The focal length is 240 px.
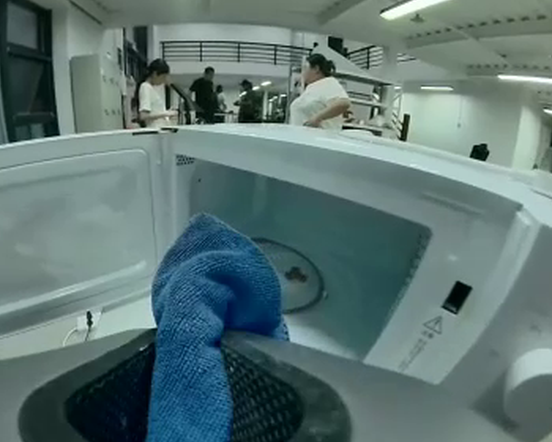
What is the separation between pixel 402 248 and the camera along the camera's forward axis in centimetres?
40.1

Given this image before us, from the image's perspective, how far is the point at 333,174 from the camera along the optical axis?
17.7cm

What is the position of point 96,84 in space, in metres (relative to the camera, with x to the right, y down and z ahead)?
(-1.959, -1.640, 1.972)

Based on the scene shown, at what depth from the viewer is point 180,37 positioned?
358.8cm

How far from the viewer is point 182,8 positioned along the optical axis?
8.758 feet

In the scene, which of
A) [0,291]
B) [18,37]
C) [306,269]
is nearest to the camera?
[0,291]

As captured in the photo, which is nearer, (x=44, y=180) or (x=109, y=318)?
(x=44, y=180)

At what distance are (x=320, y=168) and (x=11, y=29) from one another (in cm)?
324.5

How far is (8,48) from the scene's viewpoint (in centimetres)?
95.9

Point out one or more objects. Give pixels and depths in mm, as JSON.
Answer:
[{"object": "cloth", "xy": [197, 354], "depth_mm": 80}]

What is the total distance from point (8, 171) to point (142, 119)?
183.6 cm

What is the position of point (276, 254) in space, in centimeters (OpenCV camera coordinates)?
(0.3, 6.1, 43.8)

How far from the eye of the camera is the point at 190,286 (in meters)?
0.089

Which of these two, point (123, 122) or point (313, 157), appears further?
point (123, 122)

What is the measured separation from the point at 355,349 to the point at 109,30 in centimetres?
499.1

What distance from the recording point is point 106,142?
0.209m

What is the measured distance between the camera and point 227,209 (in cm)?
44.5

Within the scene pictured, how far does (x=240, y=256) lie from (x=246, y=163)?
0.135 meters
